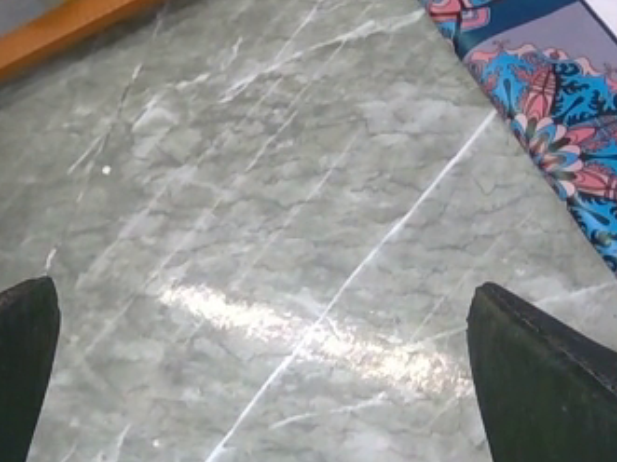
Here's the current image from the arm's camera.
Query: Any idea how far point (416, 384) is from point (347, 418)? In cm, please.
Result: About 2.8 centimetres
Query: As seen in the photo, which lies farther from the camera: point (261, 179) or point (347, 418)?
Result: Point (261, 179)
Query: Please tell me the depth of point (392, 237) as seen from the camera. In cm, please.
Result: About 29.3 centimetres
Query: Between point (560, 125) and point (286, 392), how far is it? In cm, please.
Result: About 14.5 centimetres
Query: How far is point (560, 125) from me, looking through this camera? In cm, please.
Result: About 27.6 centimetres
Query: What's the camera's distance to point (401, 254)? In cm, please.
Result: About 28.9 centimetres
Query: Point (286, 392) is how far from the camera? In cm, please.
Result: About 28.5 centimetres
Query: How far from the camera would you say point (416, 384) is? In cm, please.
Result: About 26.9 centimetres
